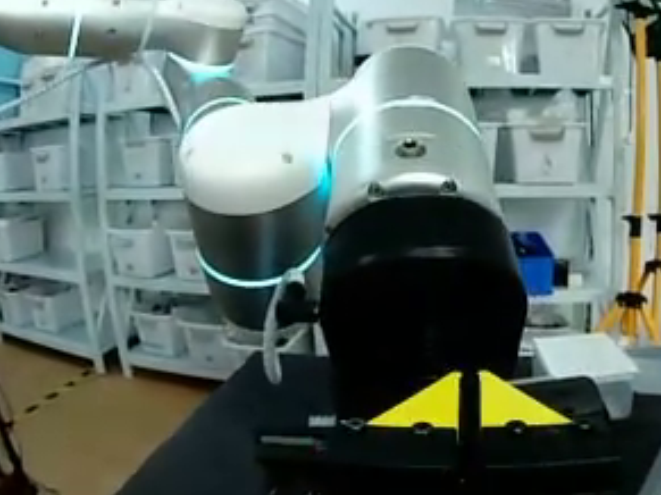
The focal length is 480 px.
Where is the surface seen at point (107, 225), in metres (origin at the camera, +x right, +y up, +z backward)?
(-1.149, 0.080, -2.255)

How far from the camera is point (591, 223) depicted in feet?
6.55

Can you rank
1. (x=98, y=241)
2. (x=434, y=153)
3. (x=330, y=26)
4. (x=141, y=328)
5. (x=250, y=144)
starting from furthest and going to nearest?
(x=98, y=241)
(x=141, y=328)
(x=330, y=26)
(x=250, y=144)
(x=434, y=153)

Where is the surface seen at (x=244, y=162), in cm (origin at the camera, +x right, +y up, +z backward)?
(-5.3, 4.9, -28.0)

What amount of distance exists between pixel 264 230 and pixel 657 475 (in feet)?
1.10

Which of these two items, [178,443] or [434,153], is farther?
[178,443]

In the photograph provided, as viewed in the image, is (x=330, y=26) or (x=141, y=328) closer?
(x=330, y=26)

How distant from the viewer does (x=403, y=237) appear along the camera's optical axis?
5.25 inches

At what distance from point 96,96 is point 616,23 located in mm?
2466

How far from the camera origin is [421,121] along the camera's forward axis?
0.25 metres

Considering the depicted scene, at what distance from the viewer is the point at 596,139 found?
183.5cm

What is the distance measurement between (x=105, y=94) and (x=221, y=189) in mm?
2290

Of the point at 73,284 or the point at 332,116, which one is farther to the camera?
the point at 73,284

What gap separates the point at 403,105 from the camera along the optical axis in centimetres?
26.4

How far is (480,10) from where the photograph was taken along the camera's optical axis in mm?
2054

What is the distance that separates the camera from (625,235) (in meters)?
1.62

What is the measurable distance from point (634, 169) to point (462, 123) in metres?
1.54

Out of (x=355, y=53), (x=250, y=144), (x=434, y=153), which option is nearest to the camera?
(x=434, y=153)

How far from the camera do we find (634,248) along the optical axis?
4.784ft

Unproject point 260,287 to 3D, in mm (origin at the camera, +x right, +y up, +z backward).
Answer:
(-50, -28, -332)

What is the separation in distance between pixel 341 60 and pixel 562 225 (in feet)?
4.31

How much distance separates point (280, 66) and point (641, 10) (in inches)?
58.21

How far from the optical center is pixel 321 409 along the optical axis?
0.59m
